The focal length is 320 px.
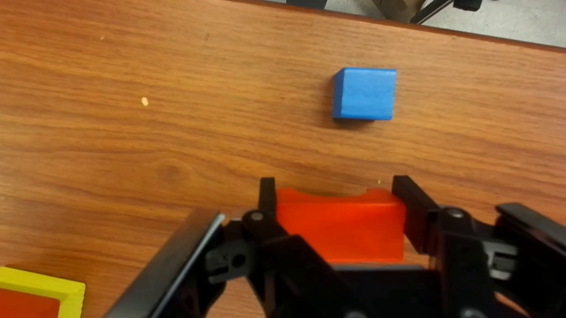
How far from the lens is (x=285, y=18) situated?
21.9cm

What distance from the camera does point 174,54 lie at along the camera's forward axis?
0.730 feet

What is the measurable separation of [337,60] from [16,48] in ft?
0.72

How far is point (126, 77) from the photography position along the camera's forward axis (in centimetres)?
22.4

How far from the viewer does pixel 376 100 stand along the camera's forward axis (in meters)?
0.20

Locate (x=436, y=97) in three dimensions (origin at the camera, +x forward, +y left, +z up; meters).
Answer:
(0.226, -0.106, 0.043)

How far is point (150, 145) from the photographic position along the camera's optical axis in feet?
0.75

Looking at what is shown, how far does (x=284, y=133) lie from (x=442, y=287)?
0.16 m

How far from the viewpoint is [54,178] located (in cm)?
23.4

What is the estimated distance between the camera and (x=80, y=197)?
0.23 metres

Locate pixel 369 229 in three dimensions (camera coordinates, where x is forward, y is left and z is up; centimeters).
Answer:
(15.0, -4.0, -3.2)

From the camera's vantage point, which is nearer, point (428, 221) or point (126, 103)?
point (428, 221)

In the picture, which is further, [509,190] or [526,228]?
[509,190]

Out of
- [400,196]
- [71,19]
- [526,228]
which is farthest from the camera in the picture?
[71,19]

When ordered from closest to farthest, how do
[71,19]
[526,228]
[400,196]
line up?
[526,228]
[400,196]
[71,19]

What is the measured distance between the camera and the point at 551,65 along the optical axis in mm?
221

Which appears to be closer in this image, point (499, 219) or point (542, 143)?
point (499, 219)

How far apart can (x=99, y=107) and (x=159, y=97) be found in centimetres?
4.3

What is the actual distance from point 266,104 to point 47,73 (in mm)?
153

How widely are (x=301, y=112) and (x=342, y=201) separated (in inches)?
3.63

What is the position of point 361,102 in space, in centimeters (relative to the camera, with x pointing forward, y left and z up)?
(19.6, -4.7, 3.5)

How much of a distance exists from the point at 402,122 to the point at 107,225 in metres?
0.23

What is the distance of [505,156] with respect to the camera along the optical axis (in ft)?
0.76
